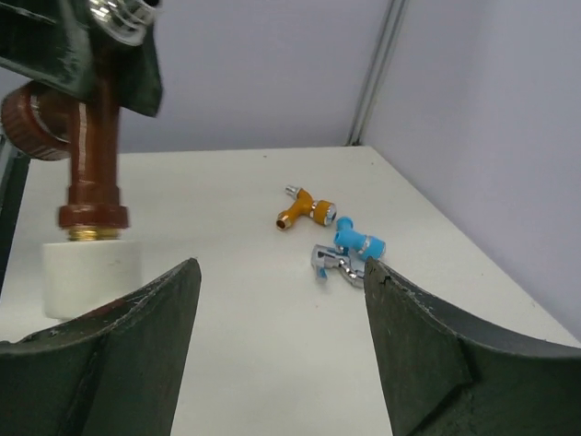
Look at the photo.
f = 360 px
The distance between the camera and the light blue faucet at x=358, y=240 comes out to 52.9 cm.
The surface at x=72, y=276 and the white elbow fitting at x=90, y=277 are 0.7 cm apart.
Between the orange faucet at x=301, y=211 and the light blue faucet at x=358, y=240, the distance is 11.6 cm.
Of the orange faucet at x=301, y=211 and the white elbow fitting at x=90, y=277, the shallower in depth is the white elbow fitting.
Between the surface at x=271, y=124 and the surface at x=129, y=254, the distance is 71.8 cm.
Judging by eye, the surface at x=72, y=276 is 14.0 cm from the camera.
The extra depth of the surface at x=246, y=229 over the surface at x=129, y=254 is 41.2 cm.
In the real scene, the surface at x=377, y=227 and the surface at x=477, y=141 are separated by 23.2 cm, point to point.
